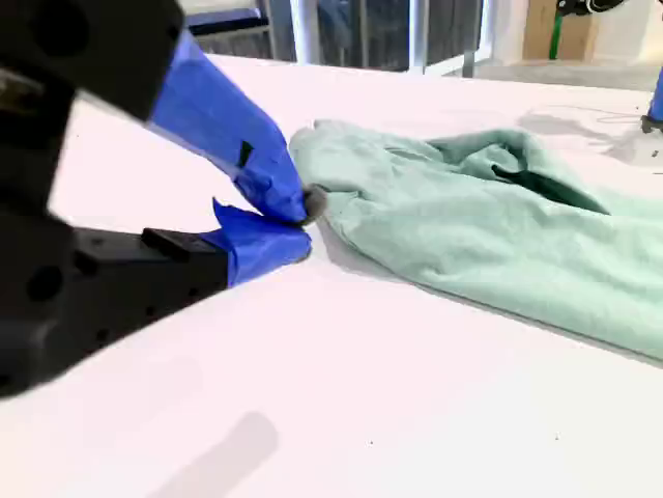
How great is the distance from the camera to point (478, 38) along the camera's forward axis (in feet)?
11.325

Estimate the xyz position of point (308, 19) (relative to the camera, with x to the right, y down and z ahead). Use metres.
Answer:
(-0.220, -1.153, 2.150)

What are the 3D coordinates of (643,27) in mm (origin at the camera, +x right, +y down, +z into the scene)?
(1819, -1473, 2887)

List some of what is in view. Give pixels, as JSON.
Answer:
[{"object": "shirt", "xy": [497, 229]}]

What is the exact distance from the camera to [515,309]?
0.631 ft

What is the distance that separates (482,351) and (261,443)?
0.088 m

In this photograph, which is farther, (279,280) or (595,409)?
(279,280)

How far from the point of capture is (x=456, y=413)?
0.484 feet

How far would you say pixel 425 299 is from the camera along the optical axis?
0.671 ft

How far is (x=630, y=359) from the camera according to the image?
0.553ft

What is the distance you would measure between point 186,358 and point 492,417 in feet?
0.373

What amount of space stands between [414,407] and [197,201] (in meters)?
0.233

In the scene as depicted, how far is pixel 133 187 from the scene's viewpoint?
34.8 cm

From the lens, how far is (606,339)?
17.7cm

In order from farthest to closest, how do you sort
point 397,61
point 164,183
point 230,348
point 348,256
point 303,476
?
point 397,61 → point 164,183 → point 348,256 → point 230,348 → point 303,476

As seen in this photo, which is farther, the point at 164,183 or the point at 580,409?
the point at 164,183

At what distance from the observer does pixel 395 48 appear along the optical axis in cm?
283.5

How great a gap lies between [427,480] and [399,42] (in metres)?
3.079
